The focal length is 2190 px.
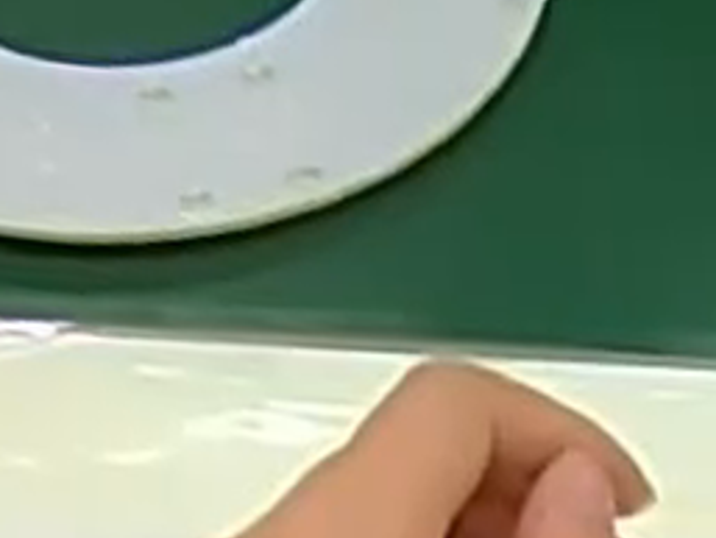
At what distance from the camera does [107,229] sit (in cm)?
43.6

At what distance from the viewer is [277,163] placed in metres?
0.446

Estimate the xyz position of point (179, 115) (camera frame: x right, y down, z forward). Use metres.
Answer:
(-0.037, -0.032, 0.452)

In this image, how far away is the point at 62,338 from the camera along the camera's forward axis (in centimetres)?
42.0

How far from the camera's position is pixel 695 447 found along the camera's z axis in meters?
0.407

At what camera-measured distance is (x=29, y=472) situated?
0.405 m

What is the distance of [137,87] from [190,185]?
2.9 cm

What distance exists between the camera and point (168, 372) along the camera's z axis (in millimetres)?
419

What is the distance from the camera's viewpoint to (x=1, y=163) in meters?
0.447

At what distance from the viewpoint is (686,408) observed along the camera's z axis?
0.413 m

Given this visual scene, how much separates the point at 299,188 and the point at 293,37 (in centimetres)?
3.9

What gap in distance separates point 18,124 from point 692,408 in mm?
149

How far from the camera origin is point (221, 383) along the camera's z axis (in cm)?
42.0

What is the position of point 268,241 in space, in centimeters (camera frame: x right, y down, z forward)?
(-1.9, -0.6, 46.9)

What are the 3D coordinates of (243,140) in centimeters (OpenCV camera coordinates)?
(-2.3, -2.6, 44.8)

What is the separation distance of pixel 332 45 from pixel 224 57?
0.076 feet
